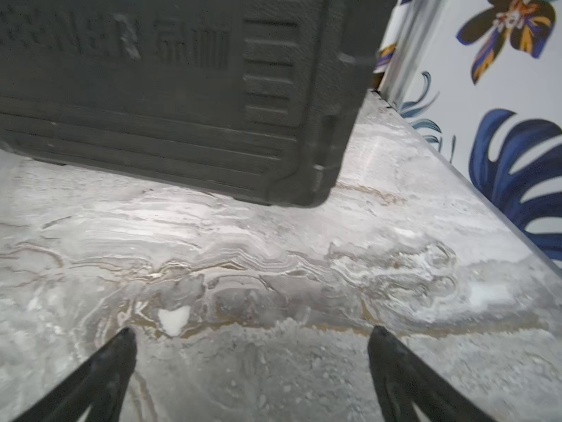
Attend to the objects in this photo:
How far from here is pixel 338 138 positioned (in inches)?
6.39

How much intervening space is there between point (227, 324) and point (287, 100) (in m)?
0.14

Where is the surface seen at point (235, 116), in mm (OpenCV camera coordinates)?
(-32, -60, 158)

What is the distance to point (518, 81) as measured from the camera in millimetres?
257

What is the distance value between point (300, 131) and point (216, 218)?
10.4 centimetres

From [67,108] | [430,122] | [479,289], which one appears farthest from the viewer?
[430,122]

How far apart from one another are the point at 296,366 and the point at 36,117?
27.3 cm

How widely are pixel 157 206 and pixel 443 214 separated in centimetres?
27.8

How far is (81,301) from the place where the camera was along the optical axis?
0.15m

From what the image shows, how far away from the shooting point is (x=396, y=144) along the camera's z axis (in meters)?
0.34

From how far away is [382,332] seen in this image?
0.302 ft

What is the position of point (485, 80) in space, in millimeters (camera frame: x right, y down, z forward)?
(224, -135, 285)

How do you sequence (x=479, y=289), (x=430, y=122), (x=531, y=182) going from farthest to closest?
(x=430, y=122) > (x=531, y=182) > (x=479, y=289)

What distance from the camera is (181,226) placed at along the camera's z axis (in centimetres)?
20.0

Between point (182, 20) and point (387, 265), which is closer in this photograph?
point (182, 20)

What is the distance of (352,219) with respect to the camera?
0.748 feet

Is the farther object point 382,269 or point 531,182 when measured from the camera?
point 531,182

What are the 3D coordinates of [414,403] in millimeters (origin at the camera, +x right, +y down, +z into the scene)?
(39, 53, 75)

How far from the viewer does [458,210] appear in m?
0.26

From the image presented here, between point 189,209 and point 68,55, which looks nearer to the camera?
point 68,55

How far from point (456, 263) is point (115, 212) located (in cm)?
29.6

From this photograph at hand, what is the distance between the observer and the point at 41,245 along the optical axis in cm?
17.1

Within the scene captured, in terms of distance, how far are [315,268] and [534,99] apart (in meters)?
0.26
